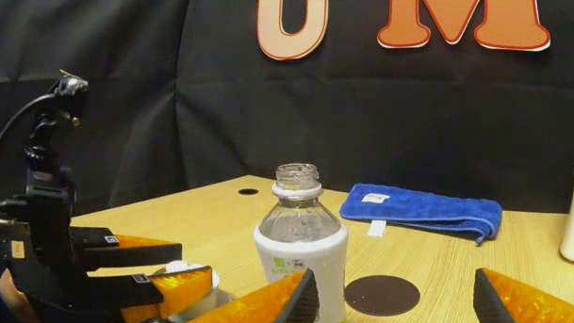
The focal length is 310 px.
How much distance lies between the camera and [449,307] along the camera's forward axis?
28.0cm

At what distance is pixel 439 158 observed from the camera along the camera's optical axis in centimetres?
55.6

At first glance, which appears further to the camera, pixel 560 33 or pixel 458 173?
pixel 458 173

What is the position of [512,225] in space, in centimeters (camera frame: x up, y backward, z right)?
(-14.8, -43.9, 40.5)

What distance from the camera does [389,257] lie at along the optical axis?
424 millimetres

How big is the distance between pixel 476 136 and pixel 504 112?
0.078 metres

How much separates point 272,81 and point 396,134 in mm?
394

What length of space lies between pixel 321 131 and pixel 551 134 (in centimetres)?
52.0

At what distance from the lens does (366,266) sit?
0.409m

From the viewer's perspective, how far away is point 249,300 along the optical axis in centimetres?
12.3

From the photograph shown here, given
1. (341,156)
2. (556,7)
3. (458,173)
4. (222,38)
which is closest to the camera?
(556,7)

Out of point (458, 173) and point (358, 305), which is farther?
point (458, 173)

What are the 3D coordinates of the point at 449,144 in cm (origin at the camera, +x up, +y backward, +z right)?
(3.7, -53.4, 31.6)

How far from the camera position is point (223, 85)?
3.142ft

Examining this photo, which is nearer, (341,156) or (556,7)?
(556,7)

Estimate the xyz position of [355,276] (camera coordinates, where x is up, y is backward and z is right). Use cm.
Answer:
(-18.1, -38.5, 8.3)

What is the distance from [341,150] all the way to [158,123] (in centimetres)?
67.9

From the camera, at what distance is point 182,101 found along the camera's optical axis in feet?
3.452

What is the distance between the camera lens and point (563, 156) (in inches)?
15.12

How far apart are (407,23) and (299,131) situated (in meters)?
0.407

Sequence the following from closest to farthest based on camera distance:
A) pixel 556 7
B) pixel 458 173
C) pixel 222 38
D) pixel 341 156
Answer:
pixel 556 7
pixel 458 173
pixel 341 156
pixel 222 38

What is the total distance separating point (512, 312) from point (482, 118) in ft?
1.689

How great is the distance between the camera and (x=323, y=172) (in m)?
0.767
